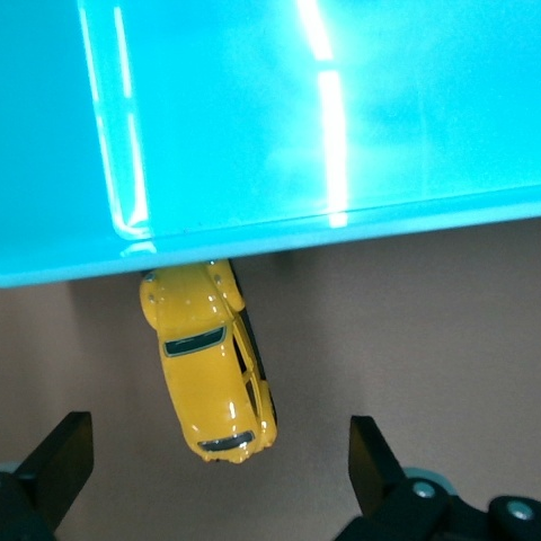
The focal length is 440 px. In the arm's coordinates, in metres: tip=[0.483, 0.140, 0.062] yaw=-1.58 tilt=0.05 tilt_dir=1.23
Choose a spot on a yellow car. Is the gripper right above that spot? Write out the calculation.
Yellow car: pixel (194, 307)
Going straight down, the gripper lands at: (231, 402)
Gap right in the picture ≈ -0.016 m
Gap up in the picture ≈ 0.045 m
Picture right, in the arm's axes = (cos(yaw), sin(yaw)) = (cos(-1.58), sin(-1.58)) = (-0.009, -1.000)
Picture up, in the arm's axes = (-sin(yaw), cos(yaw)) = (1.000, -0.009)
Move = gap right × picture right + gap up × picture up = -0.016 × (-0.009, -1.000) + 0.045 × (1.000, -0.009) = (0.045, 0.016) m
New position = tip + move = (0.483, 0.140) + (0.045, 0.016) = (0.528, 0.156) m
Distance to move = √(0.045² + 0.016²) = 0.048 m
Lined up (within 0.02 m)? 0.048 ≥ 0.02, so no
